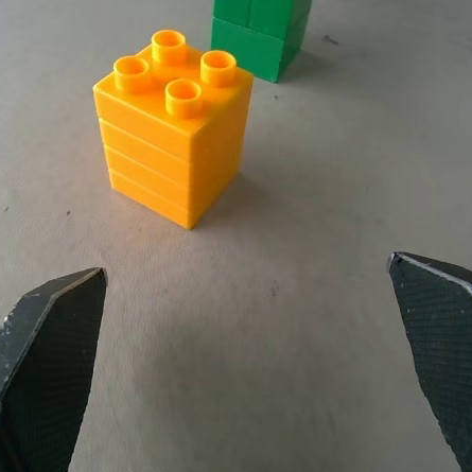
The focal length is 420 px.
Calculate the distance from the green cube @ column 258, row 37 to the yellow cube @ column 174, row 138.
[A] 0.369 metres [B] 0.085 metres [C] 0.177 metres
[B]
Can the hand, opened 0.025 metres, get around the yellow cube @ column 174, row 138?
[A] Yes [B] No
[B]
